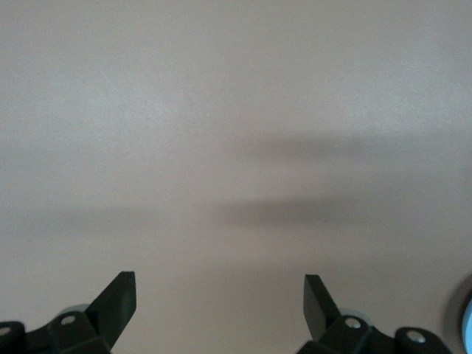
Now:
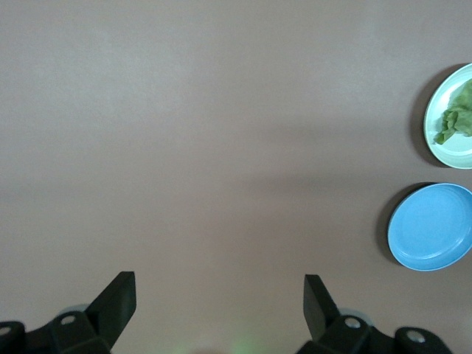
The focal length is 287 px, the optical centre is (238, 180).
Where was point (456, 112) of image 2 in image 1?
out of view
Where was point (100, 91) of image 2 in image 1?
[50, 139]
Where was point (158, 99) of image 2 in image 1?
[131, 150]
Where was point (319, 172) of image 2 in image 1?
[361, 246]
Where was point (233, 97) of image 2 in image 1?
[238, 145]
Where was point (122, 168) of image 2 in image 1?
[81, 244]
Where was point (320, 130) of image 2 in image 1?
[362, 188]
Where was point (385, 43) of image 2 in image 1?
[453, 68]
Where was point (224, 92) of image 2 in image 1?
[225, 138]
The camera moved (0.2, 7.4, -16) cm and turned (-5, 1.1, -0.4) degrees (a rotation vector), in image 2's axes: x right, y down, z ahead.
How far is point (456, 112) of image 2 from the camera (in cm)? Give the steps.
In image 1: out of view, so can't triangulate
Depth ≈ 53.4 cm
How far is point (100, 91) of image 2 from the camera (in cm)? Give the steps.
In image 1: (50, 139)
Lens distortion: small
Corrected for the turn = (50, 139) rotated by (5, -1.1, 0.4) degrees = (39, 111)
Parallax in x = 39 − 100 = -61 px
Pixels from centre = 39 − 238 = -199 px
Depth = (focal length × move right − pixels from centre × move ahead) ÷ parallax = (287 × 0.2 − (-199) × (-16)) ÷ (-61) = (57.4 − 3184) ÷ (-61) = -3126.6 ÷ (-61) = 51.3 cm
